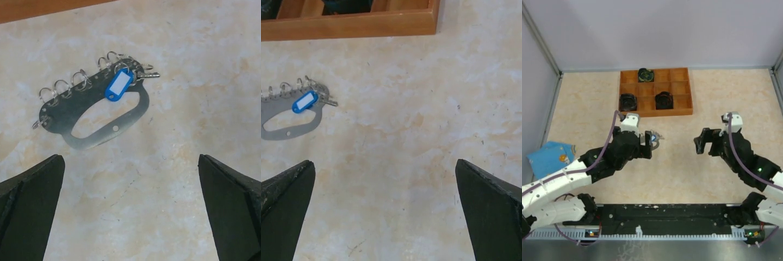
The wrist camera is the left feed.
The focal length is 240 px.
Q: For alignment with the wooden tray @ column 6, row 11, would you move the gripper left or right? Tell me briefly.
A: Pretty sure it's left.
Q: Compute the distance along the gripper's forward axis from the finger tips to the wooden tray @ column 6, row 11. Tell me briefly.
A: It's 21.3 cm.
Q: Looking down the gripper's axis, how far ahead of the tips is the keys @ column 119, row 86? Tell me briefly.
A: The keys @ column 119, row 86 is 16.1 cm ahead.
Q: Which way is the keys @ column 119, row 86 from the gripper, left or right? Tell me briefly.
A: The answer is left.
